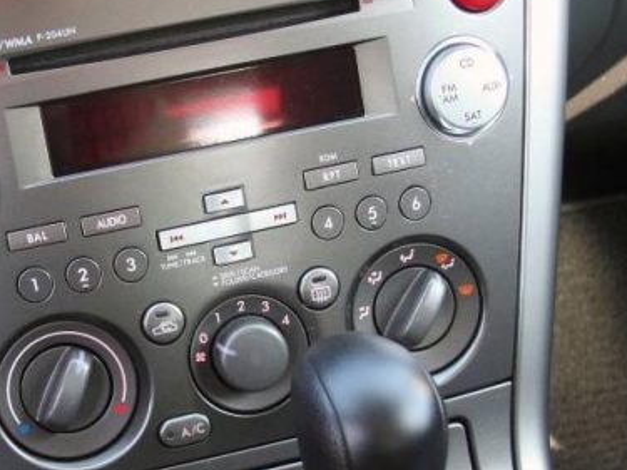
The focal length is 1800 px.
What would a ruler say the cd slot is, lengthwise, in millimeters? Format: JSON
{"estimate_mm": 119}
From the car radio at (193, 186), how far is the cd slot at (188, 35), in millimeters? Format: JSON
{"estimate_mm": 51}
